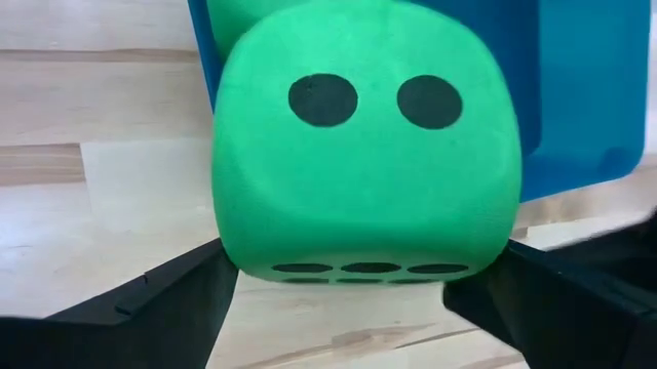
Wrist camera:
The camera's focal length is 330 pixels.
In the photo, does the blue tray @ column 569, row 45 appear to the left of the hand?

no

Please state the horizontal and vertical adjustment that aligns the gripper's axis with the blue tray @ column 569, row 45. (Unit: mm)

right: 160 millimeters and up: 71 millimeters

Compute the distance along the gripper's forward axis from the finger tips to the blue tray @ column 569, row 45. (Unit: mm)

161 millimeters

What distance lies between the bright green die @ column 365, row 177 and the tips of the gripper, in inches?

2.0 inches

